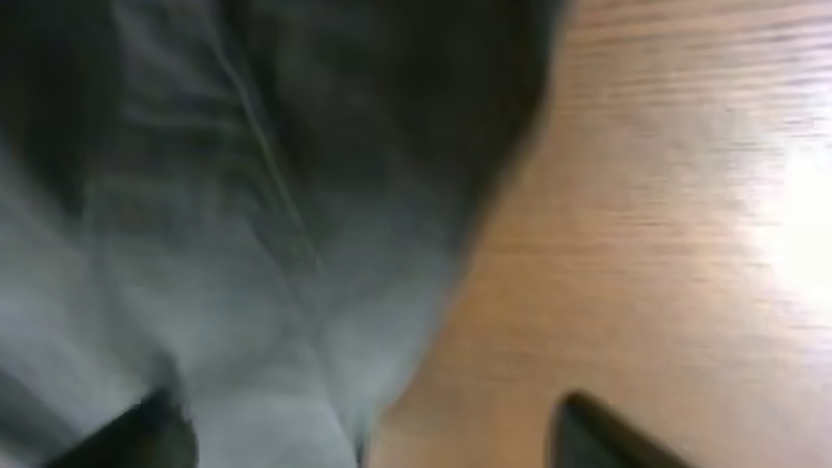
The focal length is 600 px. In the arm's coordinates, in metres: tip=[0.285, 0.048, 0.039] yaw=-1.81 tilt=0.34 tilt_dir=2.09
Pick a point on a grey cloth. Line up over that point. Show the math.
Grey cloth: pixel (247, 207)
Going straight down, the gripper lands at: (424, 235)
Error right in the picture: about -0.040 m
Error up in the picture: about 0.001 m
Picture right, in the arm's axes = (cos(yaw), sin(yaw)) = (cos(-1.81), sin(-1.81)) = (-0.237, -0.972)
Picture up, in the arm's axes = (-sin(yaw), cos(yaw)) = (0.972, -0.237)
Move = error right * picture right + error up * picture up = -0.040 * (-0.237, -0.972) + 0.001 * (0.972, -0.237) = (0.010, 0.039) m
Goal = tip + move = (0.285, 0.048) + (0.010, 0.039) = (0.295, 0.087) m
Length of the move = sqrt(0.010^2 + 0.039^2) = 0.040 m
Lined up to begin with (within 0.02 m)? 0.040 >= 0.02, so no
